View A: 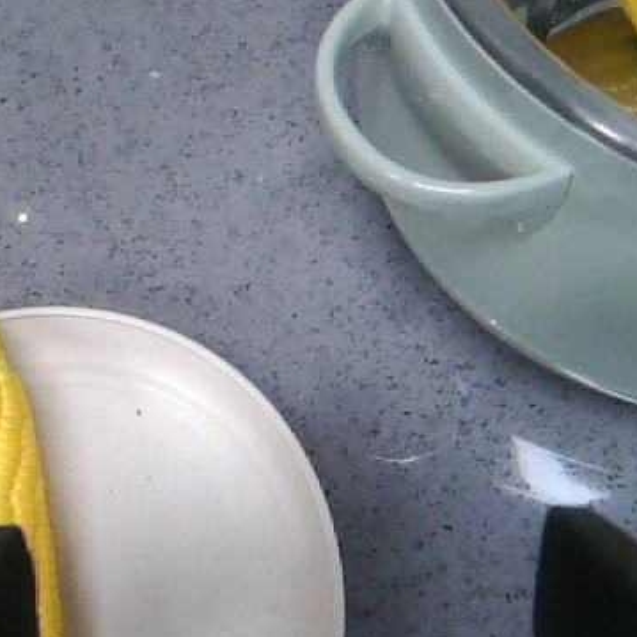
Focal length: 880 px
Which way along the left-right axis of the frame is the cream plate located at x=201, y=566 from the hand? Left.
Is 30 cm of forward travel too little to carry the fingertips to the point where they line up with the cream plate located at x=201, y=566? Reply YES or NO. NO.
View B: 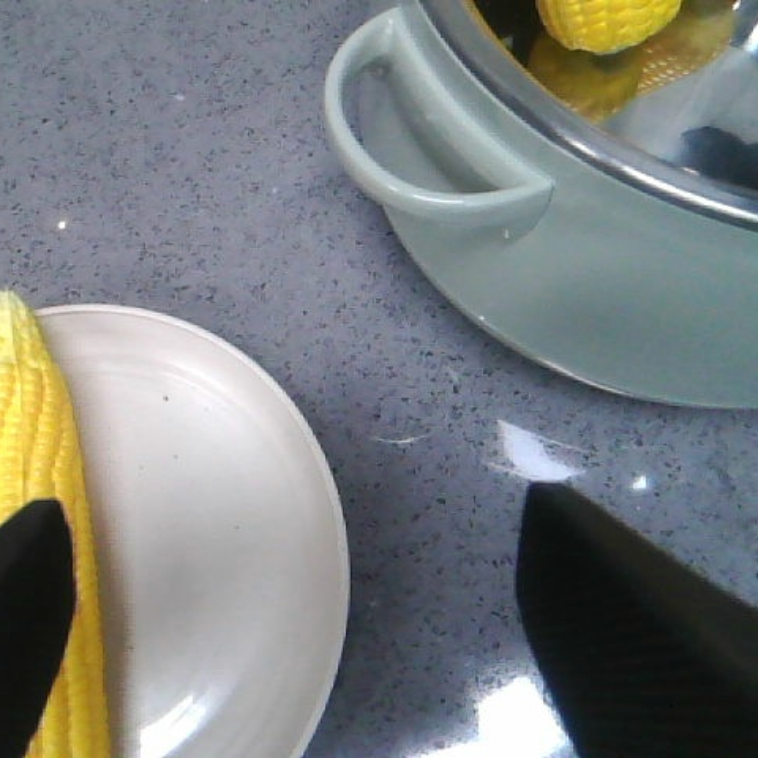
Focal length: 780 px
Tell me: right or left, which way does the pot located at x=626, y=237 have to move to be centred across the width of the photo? Left.
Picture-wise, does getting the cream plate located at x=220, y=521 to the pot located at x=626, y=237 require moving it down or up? Up.
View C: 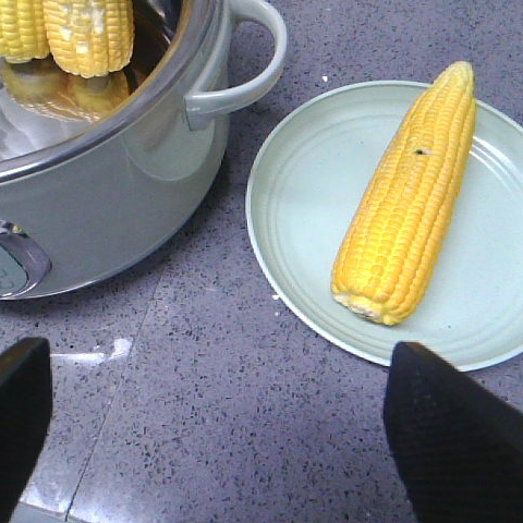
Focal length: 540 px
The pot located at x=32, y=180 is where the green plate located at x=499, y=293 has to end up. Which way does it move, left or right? Left.
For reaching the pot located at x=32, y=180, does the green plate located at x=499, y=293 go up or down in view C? Up.
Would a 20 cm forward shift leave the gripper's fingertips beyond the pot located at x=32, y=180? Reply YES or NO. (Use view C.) YES.
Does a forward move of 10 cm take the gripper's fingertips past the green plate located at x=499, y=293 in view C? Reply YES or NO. NO.
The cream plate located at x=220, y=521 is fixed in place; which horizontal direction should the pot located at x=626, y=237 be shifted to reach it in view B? Left.
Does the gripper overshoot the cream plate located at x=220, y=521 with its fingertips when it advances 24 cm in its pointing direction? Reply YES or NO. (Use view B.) YES.
